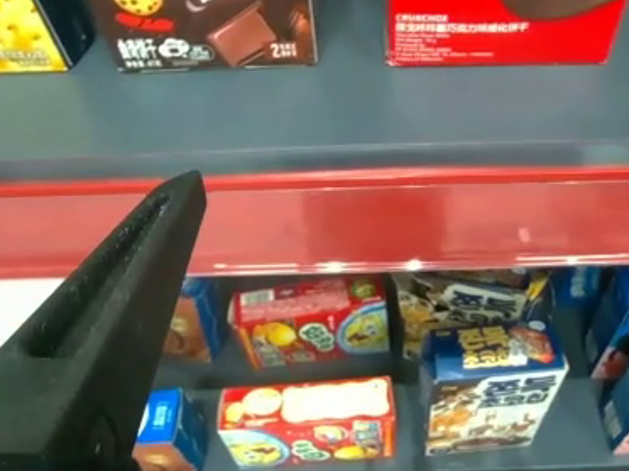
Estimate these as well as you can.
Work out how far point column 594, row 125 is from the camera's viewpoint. 213 mm.
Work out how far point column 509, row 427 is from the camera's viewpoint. 476 mm.
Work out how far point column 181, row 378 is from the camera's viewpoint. 567 mm.
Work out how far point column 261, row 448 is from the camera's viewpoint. 484 mm.
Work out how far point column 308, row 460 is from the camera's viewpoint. 502 mm.
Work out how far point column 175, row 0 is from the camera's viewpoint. 233 mm.
